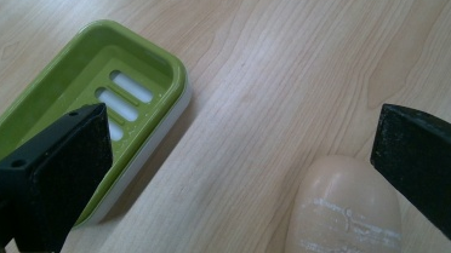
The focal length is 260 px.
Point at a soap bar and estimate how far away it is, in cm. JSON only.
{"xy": [347, 211], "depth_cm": 14.3}
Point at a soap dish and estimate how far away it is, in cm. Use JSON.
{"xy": [78, 92], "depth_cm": 20.1}
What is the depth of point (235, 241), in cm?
16.8
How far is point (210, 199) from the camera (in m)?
0.177
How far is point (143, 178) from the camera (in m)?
0.186
